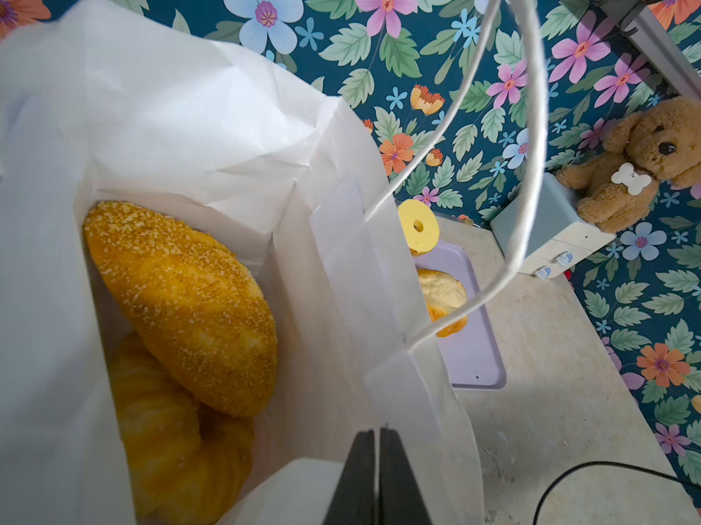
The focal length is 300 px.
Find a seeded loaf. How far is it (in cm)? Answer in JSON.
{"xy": [180, 305], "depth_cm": 18.1}
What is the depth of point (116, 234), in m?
0.164
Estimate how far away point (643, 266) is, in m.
0.715
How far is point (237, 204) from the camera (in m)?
0.211
